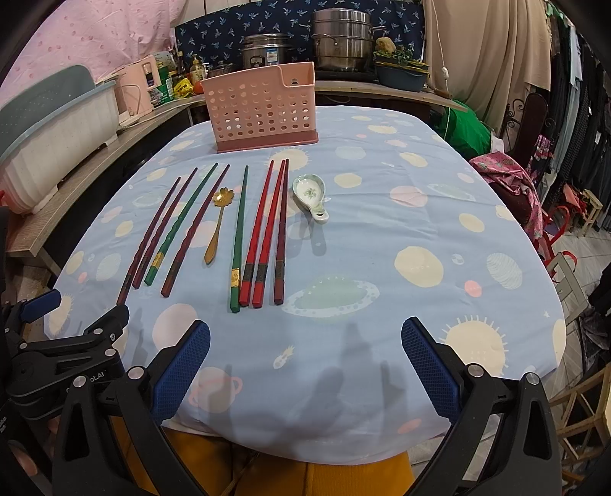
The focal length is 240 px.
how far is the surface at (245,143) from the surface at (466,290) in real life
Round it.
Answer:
Roughly 39 cm in a straight line.
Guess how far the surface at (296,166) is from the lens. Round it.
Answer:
That's 32 cm.
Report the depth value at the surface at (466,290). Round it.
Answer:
Maybe 18 cm.
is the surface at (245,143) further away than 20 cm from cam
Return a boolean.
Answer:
true
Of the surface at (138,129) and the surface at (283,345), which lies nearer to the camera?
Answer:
The nearer one is the surface at (283,345).
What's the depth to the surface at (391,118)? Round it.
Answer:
I'd say 50 cm.
